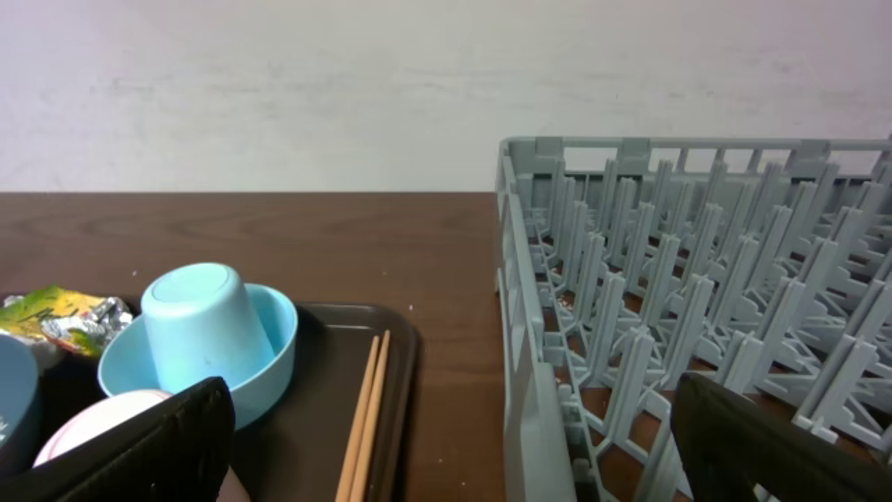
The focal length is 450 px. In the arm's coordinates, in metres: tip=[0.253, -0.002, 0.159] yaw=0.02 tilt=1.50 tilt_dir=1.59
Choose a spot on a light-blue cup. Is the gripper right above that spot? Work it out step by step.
Light-blue cup: at (209, 342)
Going straight down, the gripper lands: below the picture
Offset right in the picture ≈ -0.141 m
Offset up in the picture ≈ 0.140 m
Picture right, in the arm's axes = (cos(yaw), sin(yaw)) = (cos(0.02), sin(0.02)) = (1.000, 0.020)
Picture up, in the arm's axes = (-sin(yaw), cos(yaw)) = (-0.020, 1.000)
Move = offset right × picture right + offset up × picture up = -0.141 × (1.000, 0.020) + 0.140 × (-0.020, 1.000) = (-0.144, 0.137) m
Target = tip + move = (0.253, -0.002) + (-0.144, 0.137) = (0.109, 0.135) m
Length of the move = √((-0.144)² + 0.137²) = 0.199 m
Lined up (within 0.02 m)? 0.199 ≥ 0.02, so no
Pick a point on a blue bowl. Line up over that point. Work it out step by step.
Blue bowl: at (128, 374)
Going straight down, the gripper lands: below the picture
Offset right in the picture ≈ -0.203 m
Offset up in the picture ≈ 0.143 m
Picture right, in the arm's axes = (cos(yaw), sin(yaw)) = (cos(0.02), sin(0.02)) = (1.000, 0.020)
Picture up, in the arm's axes = (-sin(yaw), cos(yaw)) = (-0.020, 1.000)
Move = offset right × picture right + offset up × picture up = -0.203 × (1.000, 0.020) + 0.143 × (-0.020, 1.000) = (-0.206, 0.139) m
Target = tip + move = (0.253, -0.002) + (-0.206, 0.139) = (0.047, 0.137) m
Length of the move = √((-0.206)² + 0.139²) = 0.249 m
Already lined up (within 0.02 m)? 0.249 ≥ 0.02, so no
